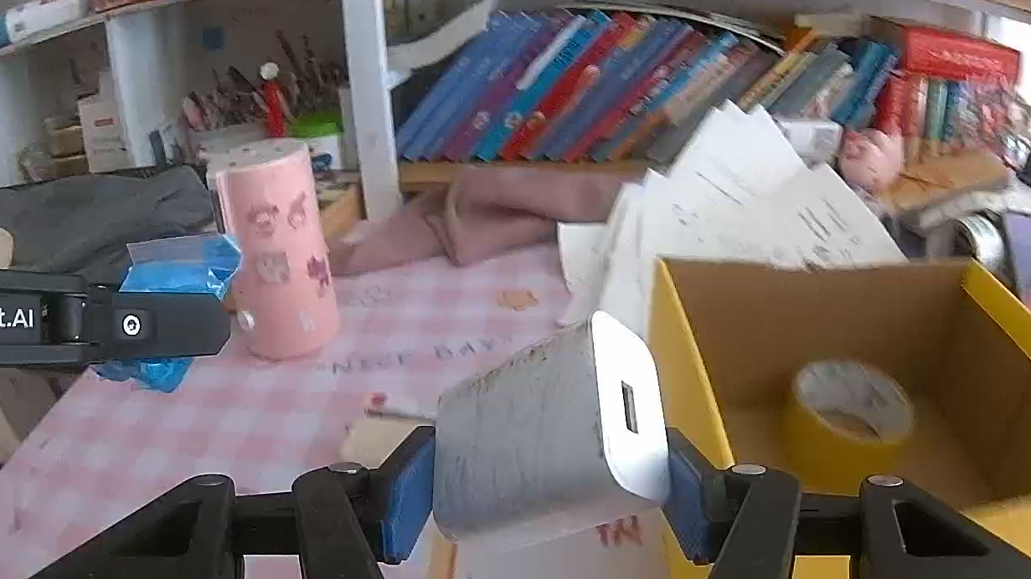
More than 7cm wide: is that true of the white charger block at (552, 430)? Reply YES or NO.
NO.
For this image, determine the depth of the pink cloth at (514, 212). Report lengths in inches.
Roughly 26in.
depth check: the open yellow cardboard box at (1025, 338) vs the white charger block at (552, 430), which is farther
The open yellow cardboard box.
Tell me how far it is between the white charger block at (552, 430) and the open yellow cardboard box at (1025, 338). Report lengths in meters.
Roughly 0.35m.
